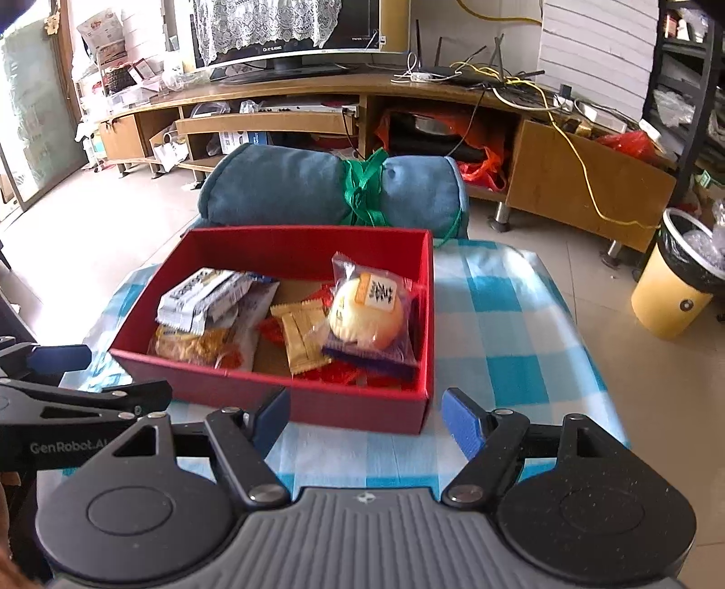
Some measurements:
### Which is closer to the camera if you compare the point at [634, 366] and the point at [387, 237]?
point at [387, 237]

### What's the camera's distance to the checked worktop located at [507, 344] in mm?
315

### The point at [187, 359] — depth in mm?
267

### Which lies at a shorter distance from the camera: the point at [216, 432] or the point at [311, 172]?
point at [216, 432]

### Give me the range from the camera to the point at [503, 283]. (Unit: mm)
369

